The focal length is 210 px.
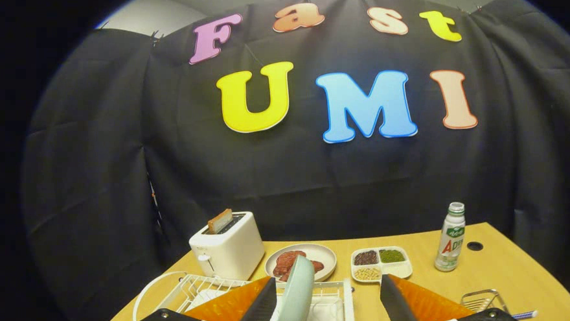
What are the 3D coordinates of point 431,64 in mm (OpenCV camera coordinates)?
(574, -520, 668)

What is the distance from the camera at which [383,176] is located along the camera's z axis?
2.354 feet

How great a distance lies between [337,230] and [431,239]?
1.186 feet

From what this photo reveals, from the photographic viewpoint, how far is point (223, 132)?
0.829 m

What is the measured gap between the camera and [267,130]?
80.0cm

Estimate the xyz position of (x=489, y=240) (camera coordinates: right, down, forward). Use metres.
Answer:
(0.608, 0.252, 0.369)

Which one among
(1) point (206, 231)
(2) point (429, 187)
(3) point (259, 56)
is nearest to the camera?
(1) point (206, 231)

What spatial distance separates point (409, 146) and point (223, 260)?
74.3 centimetres

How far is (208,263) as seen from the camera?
43.0 centimetres

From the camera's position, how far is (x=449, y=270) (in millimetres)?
318

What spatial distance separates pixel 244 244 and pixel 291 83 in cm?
66.4

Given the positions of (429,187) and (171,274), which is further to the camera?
(429,187)

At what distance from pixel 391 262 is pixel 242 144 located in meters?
0.683

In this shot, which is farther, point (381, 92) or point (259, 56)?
point (259, 56)

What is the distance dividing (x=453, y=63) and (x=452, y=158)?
0.527 m

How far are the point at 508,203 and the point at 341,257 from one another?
32.67 inches

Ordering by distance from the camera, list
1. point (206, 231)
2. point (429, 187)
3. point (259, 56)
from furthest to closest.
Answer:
point (259, 56)
point (429, 187)
point (206, 231)

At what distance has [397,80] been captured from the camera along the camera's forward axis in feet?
2.311

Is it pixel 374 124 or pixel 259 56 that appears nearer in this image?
pixel 374 124

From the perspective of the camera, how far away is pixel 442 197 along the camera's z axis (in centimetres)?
65.4

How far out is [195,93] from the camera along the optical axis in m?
0.862

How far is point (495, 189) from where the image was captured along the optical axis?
0.559 meters

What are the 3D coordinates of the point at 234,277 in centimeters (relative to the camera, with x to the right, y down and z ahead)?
(-14.0, 31.1, 43.0)
